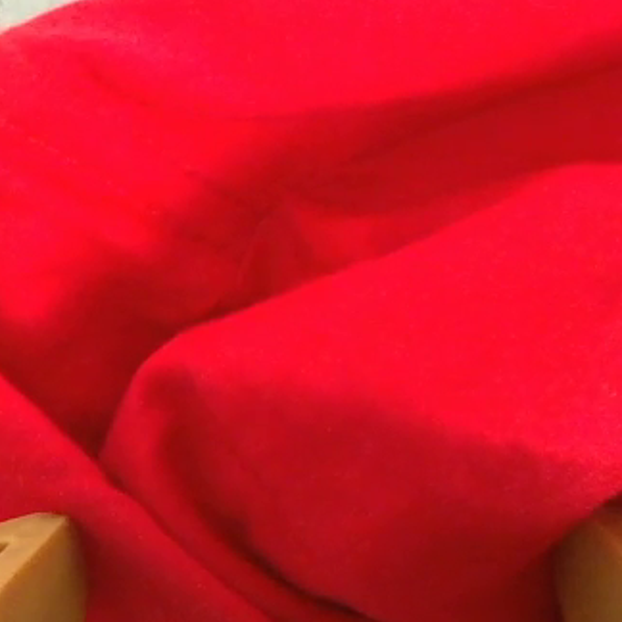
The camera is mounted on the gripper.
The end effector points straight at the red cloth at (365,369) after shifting 1 cm to the right and 3 cm up.
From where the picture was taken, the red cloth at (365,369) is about 8 cm away.
